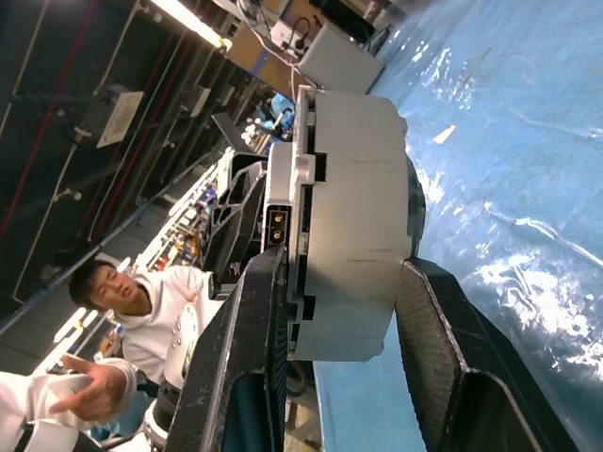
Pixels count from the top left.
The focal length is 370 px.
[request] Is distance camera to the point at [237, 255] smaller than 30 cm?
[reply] yep
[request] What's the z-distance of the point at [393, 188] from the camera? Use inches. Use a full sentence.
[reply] From the lens, the point at [393, 188] is about 3.6 in away.
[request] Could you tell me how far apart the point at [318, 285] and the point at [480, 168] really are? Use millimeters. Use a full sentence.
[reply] A string stretched from the point at [318, 285] to the point at [480, 168] would measure 273 mm.
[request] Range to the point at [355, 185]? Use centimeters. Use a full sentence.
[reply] In camera coordinates, the point at [355, 185] has a depth of 9.2 cm.
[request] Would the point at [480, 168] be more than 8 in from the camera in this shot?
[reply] yep
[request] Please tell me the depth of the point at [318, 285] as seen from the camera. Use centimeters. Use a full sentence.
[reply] From the viewpoint of this photo, the point at [318, 285] is 9.1 cm away.
